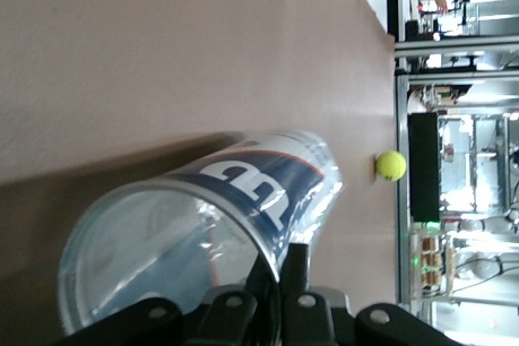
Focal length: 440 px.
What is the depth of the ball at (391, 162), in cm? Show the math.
Actual size ~ 6.5 cm
Edge pixels: (391, 150), (391, 180)
Apparent size = 180 - 150 = 30 px
Depth = focal length * actual size / apparent size = 440 * 6.5 / 30 = 95.3 cm
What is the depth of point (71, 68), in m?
0.179
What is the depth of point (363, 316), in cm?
11.4
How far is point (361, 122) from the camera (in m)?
0.825
